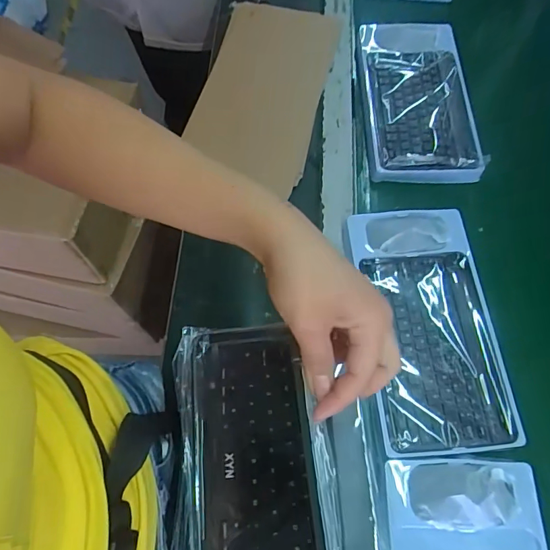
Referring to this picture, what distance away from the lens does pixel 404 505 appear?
489 millimetres

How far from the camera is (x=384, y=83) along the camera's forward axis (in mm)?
765

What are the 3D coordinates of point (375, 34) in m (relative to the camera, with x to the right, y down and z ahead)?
(0.185, -0.442, 0.810)

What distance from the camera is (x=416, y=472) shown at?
49.9 centimetres

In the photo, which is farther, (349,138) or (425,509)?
(349,138)

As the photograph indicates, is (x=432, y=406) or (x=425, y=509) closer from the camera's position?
(x=425, y=509)

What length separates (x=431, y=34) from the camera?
81.3cm

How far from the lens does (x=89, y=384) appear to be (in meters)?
0.336

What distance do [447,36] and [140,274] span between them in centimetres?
76.9

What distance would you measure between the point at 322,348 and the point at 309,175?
0.483 meters

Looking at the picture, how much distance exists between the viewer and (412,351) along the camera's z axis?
55.4cm

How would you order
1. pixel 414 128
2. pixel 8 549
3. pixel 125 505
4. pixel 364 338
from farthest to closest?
pixel 414 128 > pixel 125 505 > pixel 364 338 > pixel 8 549

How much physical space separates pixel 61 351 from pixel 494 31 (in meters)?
1.211

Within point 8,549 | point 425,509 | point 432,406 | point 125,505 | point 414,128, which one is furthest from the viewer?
point 414,128

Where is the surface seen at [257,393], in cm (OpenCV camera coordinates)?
(-1.7, 11.5, 42.7)

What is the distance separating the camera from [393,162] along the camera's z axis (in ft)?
2.220

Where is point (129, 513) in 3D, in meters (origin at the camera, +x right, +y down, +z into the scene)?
(-0.098, 0.160, 0.295)

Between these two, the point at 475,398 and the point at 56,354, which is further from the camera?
the point at 475,398

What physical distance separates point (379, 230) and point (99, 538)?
1.628ft

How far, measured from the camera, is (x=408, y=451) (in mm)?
509

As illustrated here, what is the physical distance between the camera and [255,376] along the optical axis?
43.4cm

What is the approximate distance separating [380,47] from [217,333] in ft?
2.054

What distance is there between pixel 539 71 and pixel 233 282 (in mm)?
919
